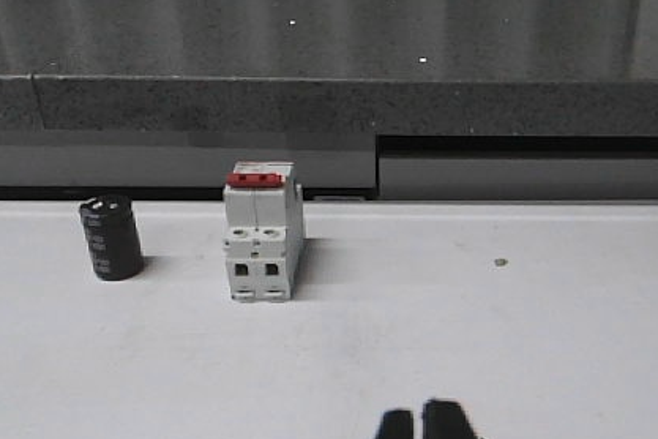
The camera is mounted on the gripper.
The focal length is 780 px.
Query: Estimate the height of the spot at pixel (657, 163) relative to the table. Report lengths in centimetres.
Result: 2.5 centimeters
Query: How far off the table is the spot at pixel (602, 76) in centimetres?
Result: 9.8 centimeters
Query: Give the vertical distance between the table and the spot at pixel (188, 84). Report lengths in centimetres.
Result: 9.6 centimeters
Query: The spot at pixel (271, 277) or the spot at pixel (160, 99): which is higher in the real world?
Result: the spot at pixel (160, 99)
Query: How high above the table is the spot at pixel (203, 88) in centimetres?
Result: 9.4 centimeters
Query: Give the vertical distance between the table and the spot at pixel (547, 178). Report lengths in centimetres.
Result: 1.6 centimeters
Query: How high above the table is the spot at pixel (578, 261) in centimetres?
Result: 0.0 centimeters
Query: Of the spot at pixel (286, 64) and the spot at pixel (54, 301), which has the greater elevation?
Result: the spot at pixel (286, 64)
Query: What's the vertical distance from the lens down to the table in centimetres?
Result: 25.6 centimeters
